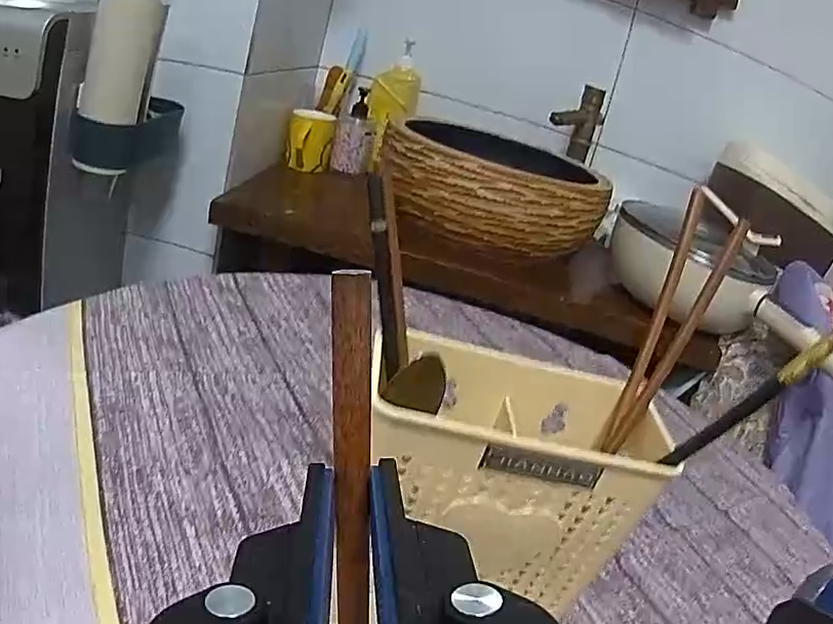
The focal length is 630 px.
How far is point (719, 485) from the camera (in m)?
0.503
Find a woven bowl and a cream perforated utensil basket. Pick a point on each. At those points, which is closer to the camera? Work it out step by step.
Woven bowl: at (488, 192), depth ≈ 83.5 cm
Cream perforated utensil basket: at (505, 469), depth ≈ 24.2 cm
Compare the depths: 24.2 < 83.5
Closer to the camera: cream perforated utensil basket
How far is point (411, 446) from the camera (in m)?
0.240
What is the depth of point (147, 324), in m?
0.533
